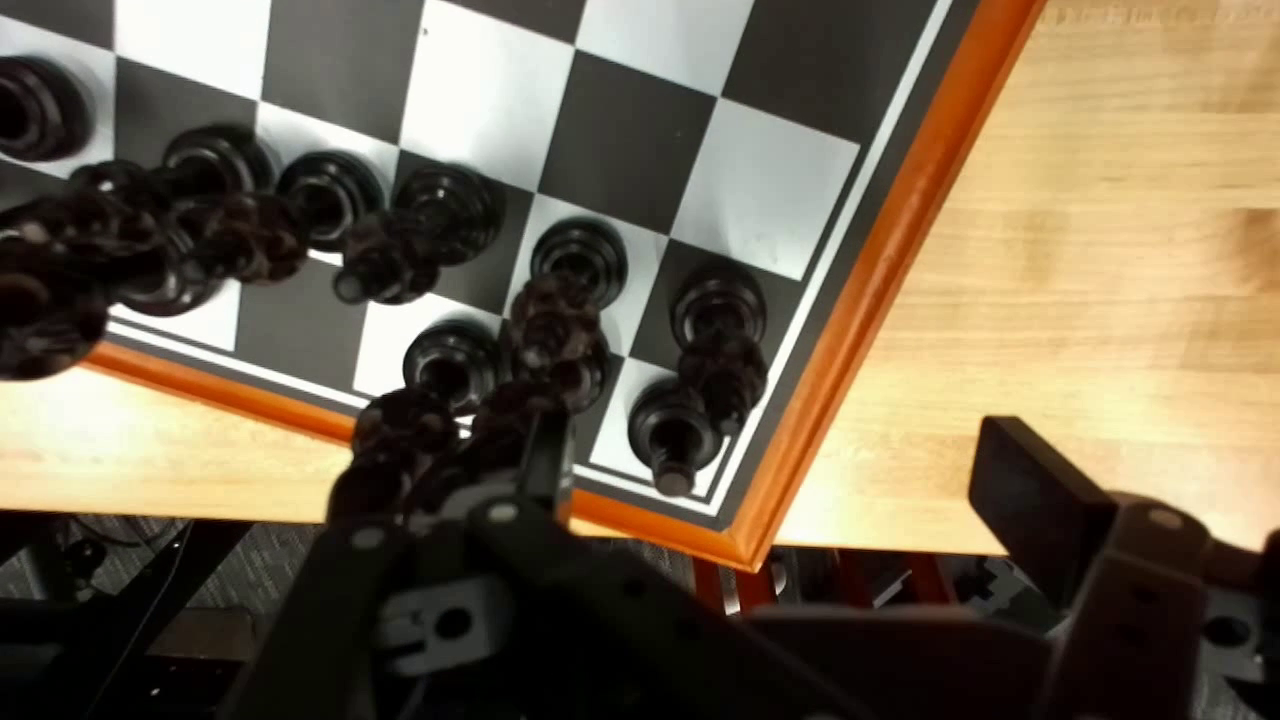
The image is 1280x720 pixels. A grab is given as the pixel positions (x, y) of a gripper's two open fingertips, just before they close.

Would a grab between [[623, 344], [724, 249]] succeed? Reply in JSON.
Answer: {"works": false, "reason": "slips"}

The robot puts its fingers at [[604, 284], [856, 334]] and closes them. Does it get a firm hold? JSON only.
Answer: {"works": false, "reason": "blocked"}

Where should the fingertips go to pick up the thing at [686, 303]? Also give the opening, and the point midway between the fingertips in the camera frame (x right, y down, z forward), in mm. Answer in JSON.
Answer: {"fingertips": [[678, 401], [769, 289]], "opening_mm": 43, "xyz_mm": [23, -4, 209]}

